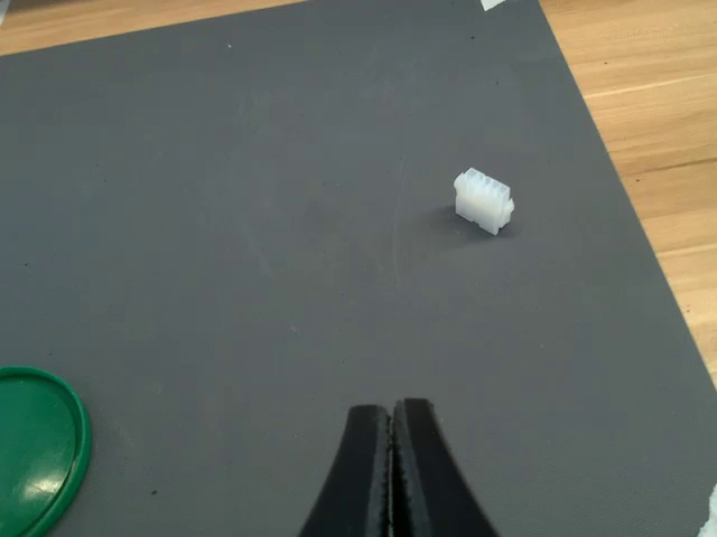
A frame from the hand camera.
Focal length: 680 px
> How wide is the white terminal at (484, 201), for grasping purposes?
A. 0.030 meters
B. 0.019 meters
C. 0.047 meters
A. 0.030 meters
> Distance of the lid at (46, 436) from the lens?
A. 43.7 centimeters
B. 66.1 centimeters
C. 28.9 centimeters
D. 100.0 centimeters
C. 28.9 centimeters
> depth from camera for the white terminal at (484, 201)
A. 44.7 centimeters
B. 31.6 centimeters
B. 31.6 centimeters
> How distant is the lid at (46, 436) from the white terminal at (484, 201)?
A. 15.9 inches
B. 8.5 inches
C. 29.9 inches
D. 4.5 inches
B. 8.5 inches
